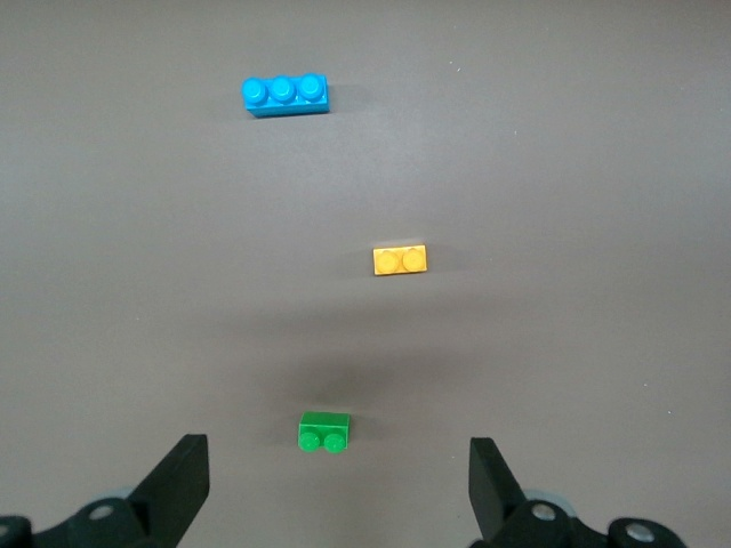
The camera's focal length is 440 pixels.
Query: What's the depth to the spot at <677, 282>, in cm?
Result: roughly 57.0 cm
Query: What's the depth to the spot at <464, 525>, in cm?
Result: roughly 62.3 cm
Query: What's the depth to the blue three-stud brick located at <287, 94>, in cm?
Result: roughly 48.6 cm
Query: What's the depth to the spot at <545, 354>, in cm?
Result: roughly 58.5 cm
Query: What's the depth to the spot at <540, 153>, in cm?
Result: roughly 54.7 cm
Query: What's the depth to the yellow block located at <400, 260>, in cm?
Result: roughly 52.9 cm
